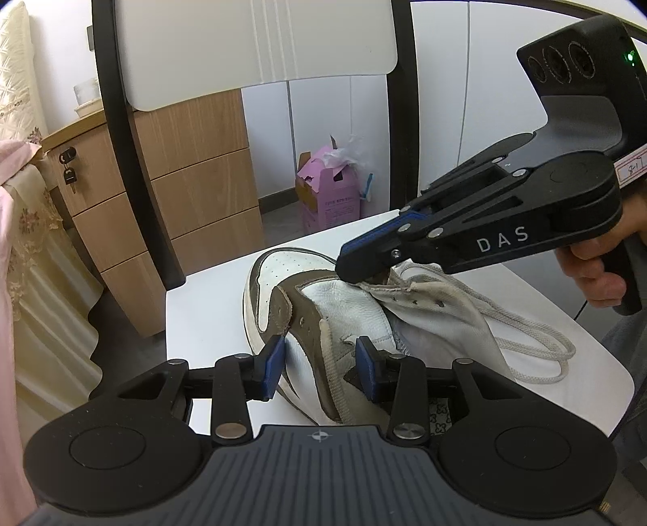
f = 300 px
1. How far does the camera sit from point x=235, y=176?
Estimated at 24.2 inches.
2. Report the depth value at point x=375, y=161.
Roughly 30.3 inches from the viewpoint.
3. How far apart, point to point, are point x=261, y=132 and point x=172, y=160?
~24.1 inches
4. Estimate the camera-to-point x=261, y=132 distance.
41.1 inches, roughly.
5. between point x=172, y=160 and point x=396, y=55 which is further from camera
Point x=172, y=160 is deeper.
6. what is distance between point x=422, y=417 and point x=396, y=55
Roughly 14.8 inches in a straight line.
